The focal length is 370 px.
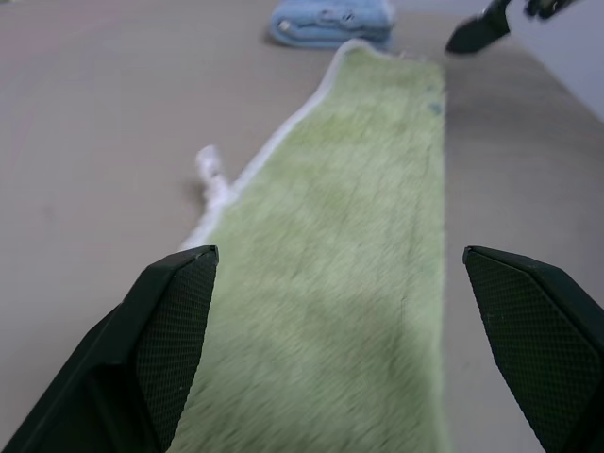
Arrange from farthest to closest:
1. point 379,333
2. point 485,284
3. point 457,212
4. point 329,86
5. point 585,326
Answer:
1. point 329,86
2. point 457,212
3. point 379,333
4. point 485,284
5. point 585,326

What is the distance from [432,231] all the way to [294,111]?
6.18 inches

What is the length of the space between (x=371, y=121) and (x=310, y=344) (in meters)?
0.192

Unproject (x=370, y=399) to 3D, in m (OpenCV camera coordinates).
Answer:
(0.021, 0.053, 0.115)

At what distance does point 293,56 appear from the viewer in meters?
0.393

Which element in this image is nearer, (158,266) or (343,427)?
(158,266)

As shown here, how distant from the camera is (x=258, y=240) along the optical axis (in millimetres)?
169

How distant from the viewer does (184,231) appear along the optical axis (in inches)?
7.37

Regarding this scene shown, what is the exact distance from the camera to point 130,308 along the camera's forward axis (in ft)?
0.216

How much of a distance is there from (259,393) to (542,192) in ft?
0.709

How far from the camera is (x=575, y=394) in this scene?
0.205 feet

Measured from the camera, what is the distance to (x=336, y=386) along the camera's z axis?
0.388 ft

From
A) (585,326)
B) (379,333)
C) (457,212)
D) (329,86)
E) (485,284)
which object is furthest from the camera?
(329,86)

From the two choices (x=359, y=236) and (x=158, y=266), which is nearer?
(x=158, y=266)

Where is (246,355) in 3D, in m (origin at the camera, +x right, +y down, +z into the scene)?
(-0.019, 0.042, 0.124)

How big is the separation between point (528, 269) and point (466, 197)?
157 millimetres

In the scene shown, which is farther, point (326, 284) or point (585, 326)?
point (326, 284)

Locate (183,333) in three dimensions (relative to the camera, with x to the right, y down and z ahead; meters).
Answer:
(-0.025, 0.022, 0.077)

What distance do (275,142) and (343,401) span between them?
6.71 inches

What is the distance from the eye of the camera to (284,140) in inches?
9.55

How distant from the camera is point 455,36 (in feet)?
0.965

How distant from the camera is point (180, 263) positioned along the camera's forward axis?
3.17 inches

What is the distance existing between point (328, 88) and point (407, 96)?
0.065 metres
